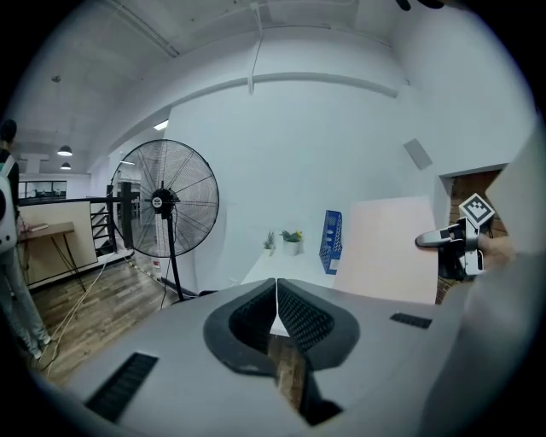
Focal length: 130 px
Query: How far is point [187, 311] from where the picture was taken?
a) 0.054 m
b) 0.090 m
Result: a
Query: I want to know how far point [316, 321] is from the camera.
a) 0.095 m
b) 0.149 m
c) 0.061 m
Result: c
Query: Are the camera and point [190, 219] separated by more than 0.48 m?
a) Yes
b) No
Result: a
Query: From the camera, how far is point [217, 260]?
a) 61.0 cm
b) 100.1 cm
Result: b
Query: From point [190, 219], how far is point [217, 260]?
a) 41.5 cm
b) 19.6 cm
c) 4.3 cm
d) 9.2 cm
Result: a
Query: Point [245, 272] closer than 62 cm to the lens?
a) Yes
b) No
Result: b
